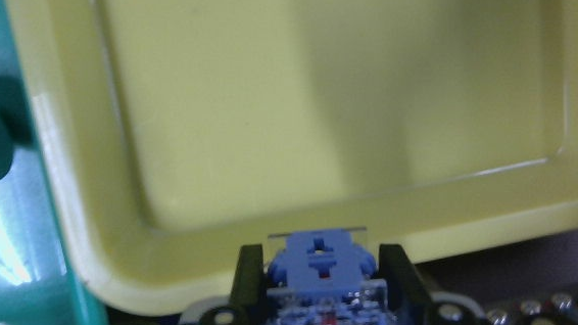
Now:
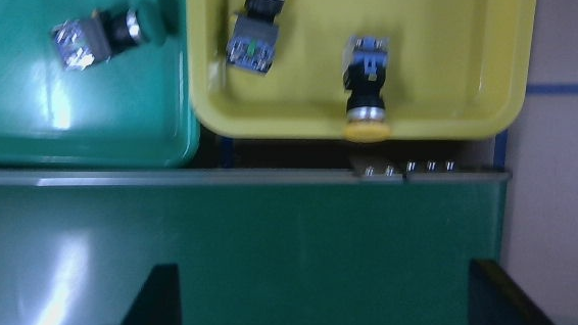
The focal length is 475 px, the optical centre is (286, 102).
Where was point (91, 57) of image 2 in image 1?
out of view
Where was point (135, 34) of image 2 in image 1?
out of view
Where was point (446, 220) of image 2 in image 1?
out of view
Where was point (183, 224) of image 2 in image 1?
out of view
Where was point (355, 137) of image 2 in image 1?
hidden
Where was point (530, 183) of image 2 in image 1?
out of view
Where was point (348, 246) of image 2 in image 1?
out of view
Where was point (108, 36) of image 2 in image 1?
out of view
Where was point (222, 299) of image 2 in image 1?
out of view
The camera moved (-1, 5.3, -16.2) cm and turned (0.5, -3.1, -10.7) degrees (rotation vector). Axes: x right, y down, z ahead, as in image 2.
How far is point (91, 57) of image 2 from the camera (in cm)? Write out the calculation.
Match in image 1: out of view, so can't triangulate
Depth ≈ 35.5 cm
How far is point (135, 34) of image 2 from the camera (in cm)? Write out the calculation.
Match in image 1: out of view, so can't triangulate
Depth ≈ 35.3 cm
